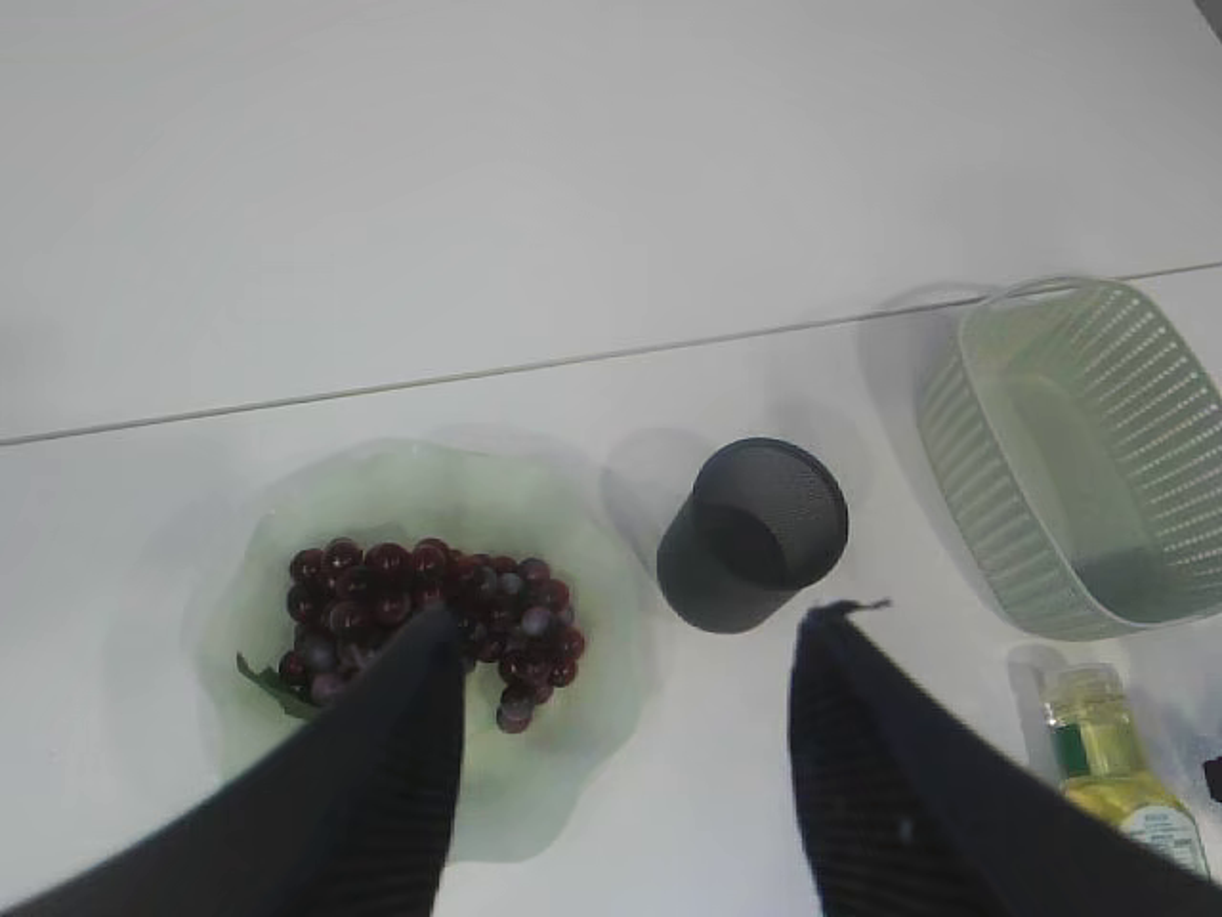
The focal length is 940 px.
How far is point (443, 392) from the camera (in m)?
0.595
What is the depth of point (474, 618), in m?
0.473
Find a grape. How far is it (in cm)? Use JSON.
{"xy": [308, 564], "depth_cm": 47.4}
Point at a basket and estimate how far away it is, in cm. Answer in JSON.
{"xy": [1072, 421], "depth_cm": 65.8}
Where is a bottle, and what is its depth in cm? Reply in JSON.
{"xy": [1110, 782], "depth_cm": 50.4}
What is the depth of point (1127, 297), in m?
0.600
